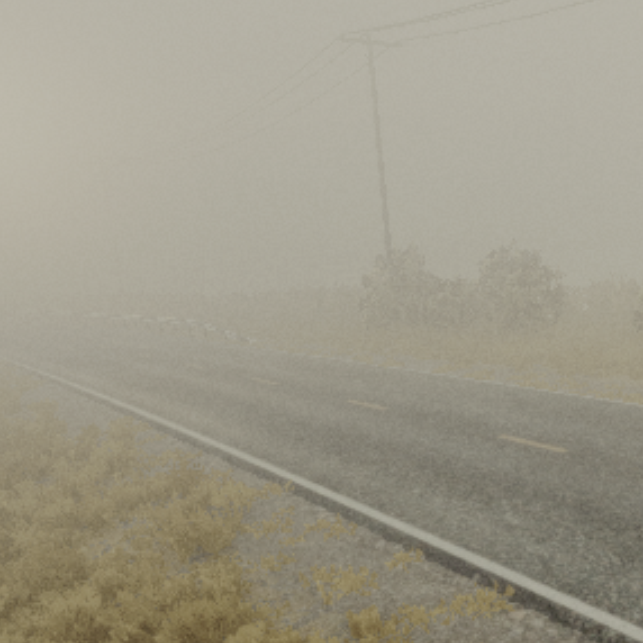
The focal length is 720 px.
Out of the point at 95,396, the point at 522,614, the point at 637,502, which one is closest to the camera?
the point at 522,614

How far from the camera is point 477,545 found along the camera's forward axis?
9.03 m

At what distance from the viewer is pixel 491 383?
1887cm

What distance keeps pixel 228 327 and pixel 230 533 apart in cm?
3028

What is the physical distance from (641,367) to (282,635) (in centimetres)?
1476

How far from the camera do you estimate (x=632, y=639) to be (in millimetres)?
6280

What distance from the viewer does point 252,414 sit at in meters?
18.8

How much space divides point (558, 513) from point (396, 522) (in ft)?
7.90

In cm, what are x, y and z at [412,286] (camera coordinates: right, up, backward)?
(403, 138, -3190)

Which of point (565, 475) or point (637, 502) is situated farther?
point (565, 475)

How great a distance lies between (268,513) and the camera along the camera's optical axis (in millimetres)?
12092

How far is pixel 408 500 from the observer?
36.4 ft

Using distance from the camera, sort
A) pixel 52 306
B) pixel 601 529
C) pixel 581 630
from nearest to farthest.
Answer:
pixel 581 630, pixel 601 529, pixel 52 306

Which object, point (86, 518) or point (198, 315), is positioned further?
point (198, 315)

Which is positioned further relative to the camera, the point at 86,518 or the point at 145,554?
the point at 86,518

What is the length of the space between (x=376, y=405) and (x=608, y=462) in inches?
289

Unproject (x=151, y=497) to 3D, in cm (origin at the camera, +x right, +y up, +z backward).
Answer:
(-303, -330, -1371)

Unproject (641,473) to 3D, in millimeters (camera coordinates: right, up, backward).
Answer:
(4941, -2311, -10284)

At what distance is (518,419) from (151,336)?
30368 millimetres

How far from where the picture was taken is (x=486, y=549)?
884cm

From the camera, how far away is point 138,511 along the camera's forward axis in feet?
43.5
